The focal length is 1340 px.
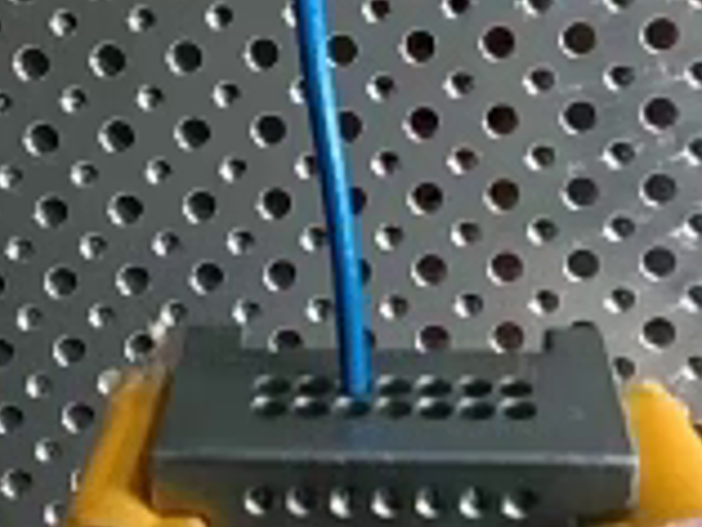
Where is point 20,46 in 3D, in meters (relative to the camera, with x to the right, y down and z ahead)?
(-0.085, -0.056, 0.345)

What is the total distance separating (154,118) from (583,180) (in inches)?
4.45

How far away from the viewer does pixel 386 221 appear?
353 mm

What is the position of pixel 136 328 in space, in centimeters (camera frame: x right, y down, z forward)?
(-5.9, 1.8, 36.9)

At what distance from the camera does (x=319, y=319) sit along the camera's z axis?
36.5 cm

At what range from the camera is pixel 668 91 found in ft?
1.105

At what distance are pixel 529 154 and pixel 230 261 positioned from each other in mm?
85

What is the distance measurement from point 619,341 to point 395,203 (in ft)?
0.235

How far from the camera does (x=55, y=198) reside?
14.30 inches

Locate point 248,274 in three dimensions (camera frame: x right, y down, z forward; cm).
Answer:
(-2.8, 0.3, 36.1)

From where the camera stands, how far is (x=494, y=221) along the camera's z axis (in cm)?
35.1

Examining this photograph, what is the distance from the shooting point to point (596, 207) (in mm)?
348

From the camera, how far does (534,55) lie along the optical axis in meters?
0.336

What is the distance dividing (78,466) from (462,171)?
0.456 feet

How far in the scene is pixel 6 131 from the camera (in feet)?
1.158

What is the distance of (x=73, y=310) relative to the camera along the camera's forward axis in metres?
0.369

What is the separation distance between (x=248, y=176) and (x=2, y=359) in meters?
0.090

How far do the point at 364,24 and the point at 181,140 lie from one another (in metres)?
0.058
